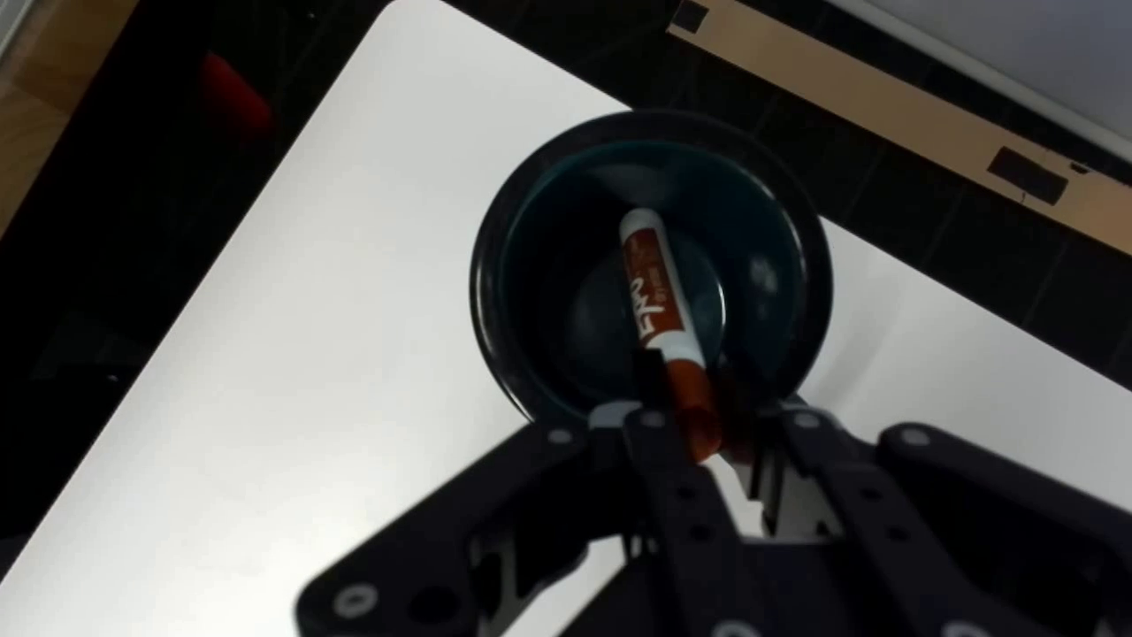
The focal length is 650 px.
Q: Quick check: width of the marker?
A: 0.6 in
Q: Depth reading at the marker?
Options: 17.7 in | 11.9 in | 26.1 in | 8.1 in
A: 8.1 in
